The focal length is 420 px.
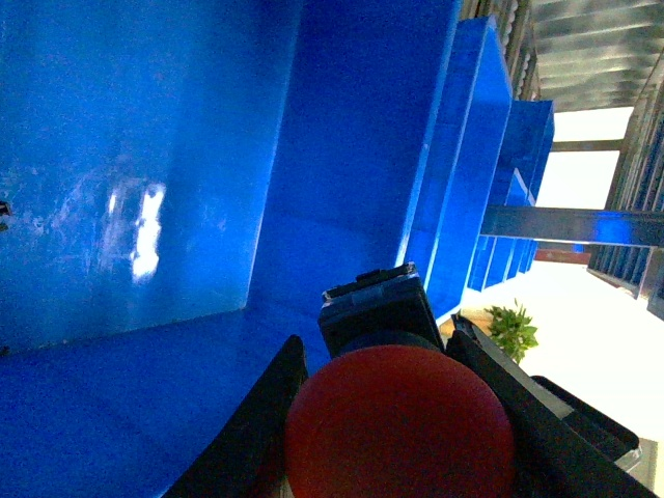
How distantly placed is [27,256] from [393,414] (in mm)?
267

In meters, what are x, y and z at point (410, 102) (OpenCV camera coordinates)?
(0.071, -0.139, 0.374)

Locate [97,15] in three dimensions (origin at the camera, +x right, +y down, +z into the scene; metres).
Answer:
(-0.150, -0.154, 0.263)

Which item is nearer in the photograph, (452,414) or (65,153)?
(452,414)

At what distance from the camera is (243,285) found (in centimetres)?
40.8

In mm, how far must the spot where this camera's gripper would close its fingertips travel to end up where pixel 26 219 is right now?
242

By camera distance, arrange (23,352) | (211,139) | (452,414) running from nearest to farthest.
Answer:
1. (452,414)
2. (23,352)
3. (211,139)

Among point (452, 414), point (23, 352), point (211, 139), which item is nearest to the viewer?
point (452, 414)

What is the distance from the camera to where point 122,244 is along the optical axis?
0.301 meters

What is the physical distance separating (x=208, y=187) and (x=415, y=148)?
0.614 feet

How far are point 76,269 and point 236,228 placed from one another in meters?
0.146

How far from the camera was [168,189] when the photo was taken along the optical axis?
327mm

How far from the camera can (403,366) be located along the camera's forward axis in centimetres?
6.9

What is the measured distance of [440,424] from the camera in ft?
0.212

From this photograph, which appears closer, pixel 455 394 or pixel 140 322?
pixel 455 394

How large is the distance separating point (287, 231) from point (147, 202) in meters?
0.147

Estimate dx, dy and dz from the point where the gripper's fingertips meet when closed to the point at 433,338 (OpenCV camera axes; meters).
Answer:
(0.017, 0.000, 0.002)

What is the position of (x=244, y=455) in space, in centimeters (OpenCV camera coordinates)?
(-1.3, 3.0, 6.2)

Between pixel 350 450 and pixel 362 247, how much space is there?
0.331 metres

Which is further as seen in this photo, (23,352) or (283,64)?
(283,64)

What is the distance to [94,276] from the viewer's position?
0.287m

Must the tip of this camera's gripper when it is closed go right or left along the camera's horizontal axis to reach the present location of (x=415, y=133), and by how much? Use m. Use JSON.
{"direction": "right", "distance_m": 0.067}

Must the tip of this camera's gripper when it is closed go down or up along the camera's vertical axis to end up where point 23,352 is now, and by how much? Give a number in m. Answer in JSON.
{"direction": "down", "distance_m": 0.038}

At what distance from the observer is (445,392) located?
0.067 m

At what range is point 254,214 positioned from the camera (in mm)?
408

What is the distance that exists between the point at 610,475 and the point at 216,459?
2.23 inches

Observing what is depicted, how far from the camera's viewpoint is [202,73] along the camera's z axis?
0.336 m
